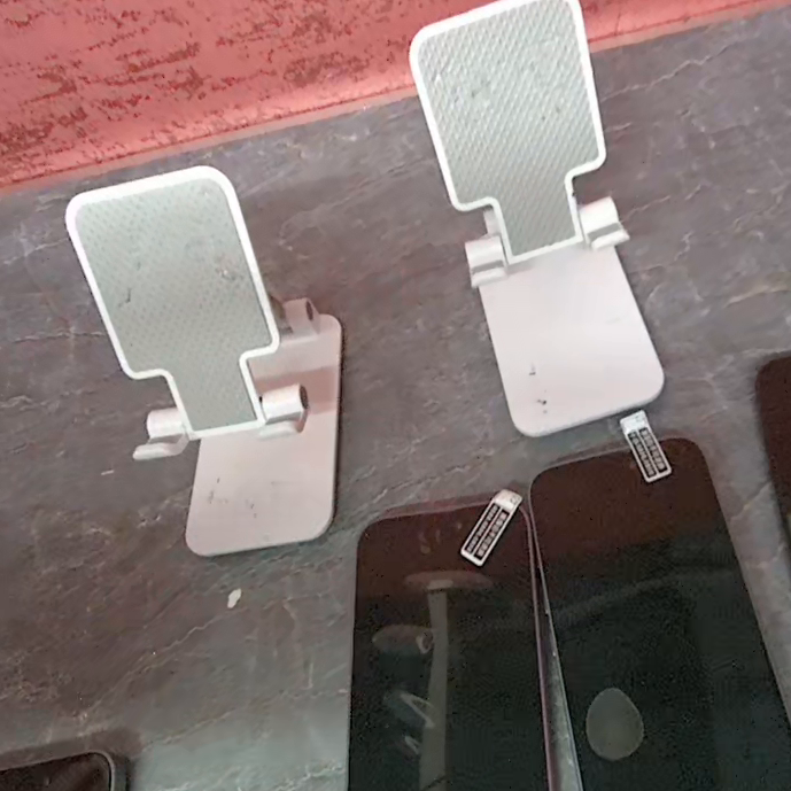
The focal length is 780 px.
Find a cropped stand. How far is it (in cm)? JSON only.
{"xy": [161, 232], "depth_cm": 28.4}
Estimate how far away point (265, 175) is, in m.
0.459
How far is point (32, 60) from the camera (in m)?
0.467
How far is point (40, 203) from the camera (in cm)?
49.1
